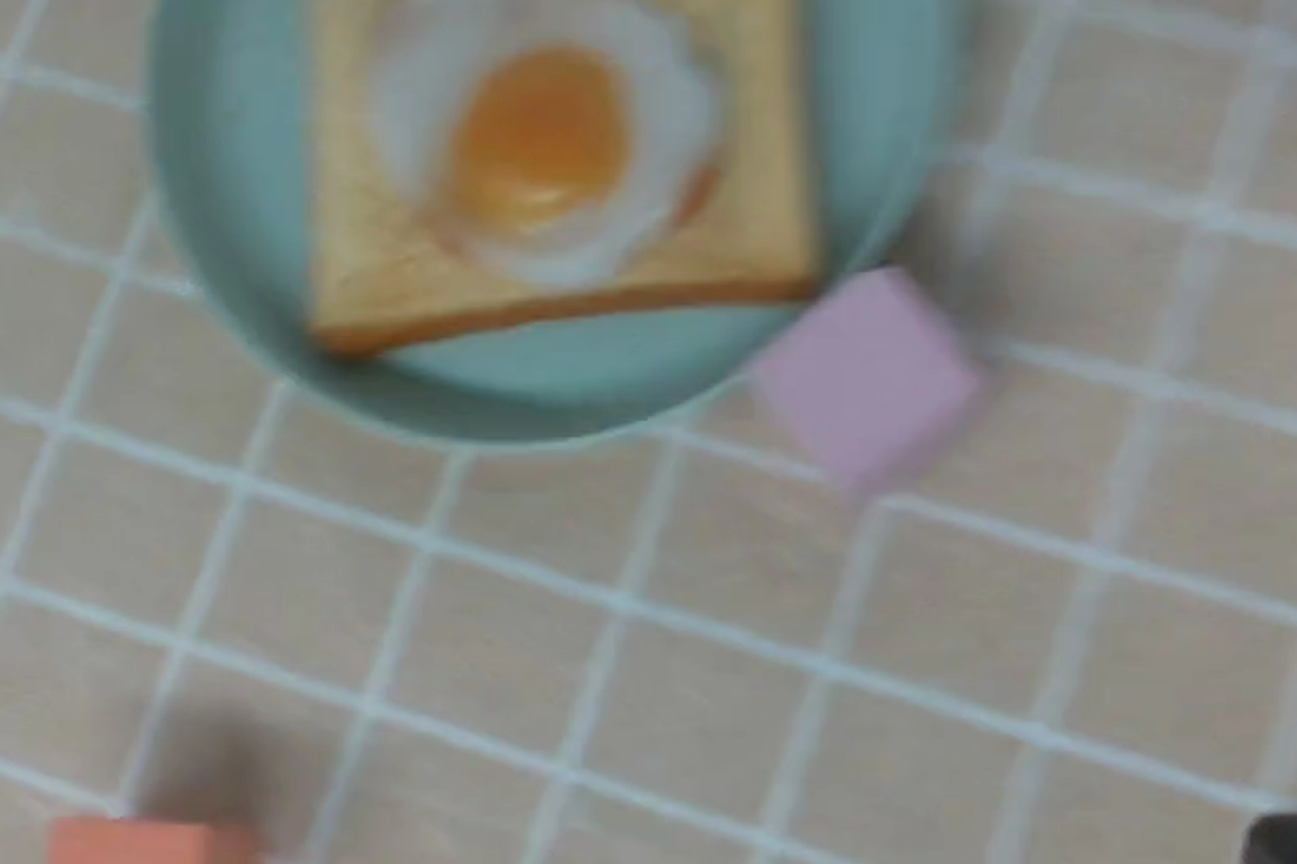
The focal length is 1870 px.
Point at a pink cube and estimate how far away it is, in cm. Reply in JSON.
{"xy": [871, 384], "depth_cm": 38.3}
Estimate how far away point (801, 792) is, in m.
0.41
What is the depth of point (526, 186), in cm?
41.1
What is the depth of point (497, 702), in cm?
42.1
